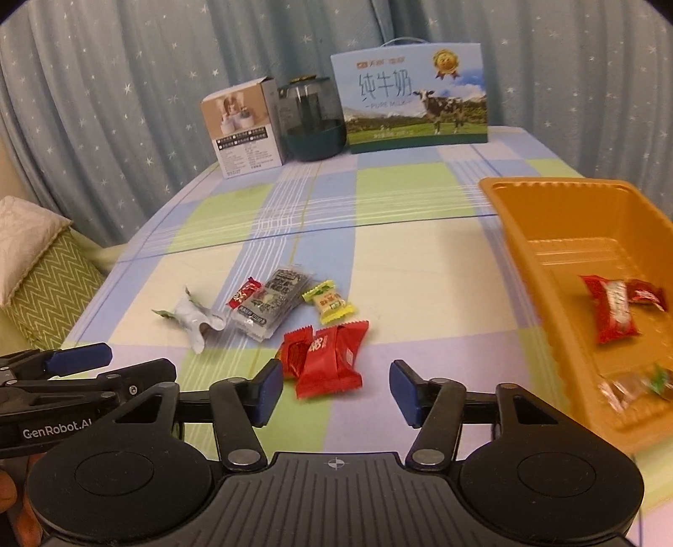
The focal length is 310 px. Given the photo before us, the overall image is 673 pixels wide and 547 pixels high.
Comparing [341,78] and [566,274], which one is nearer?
[566,274]

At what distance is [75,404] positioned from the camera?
95 millimetres

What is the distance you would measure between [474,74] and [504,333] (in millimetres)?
480

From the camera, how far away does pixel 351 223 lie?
37.9 centimetres

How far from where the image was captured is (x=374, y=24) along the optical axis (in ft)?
1.610

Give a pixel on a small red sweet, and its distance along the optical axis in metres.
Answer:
[243, 292], 0.297 metres

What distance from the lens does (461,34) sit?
1.669 feet

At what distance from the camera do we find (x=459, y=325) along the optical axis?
9.44 inches

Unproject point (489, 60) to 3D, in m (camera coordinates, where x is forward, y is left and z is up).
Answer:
(0.532, -0.366, 0.550)

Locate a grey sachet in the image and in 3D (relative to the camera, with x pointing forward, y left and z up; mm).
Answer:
(273, 303), at (273, 54, -10)

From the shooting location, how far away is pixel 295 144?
1.826ft

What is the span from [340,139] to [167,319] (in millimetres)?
451

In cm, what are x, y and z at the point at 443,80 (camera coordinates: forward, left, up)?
(44.4, -19.2, 37.5)

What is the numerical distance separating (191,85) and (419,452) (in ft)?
3.098

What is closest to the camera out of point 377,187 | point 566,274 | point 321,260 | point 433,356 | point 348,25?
point 433,356

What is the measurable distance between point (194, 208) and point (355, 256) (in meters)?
0.369

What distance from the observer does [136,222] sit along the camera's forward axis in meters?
1.027

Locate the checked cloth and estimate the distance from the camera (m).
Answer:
[420,269], 0.296 m

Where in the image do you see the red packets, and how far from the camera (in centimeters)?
(326, 355), 21.5 centimeters

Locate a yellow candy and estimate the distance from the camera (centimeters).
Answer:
(330, 303), 27.1 centimeters

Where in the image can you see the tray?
(521, 219)

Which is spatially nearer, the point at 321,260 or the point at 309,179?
the point at 321,260

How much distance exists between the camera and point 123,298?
373mm
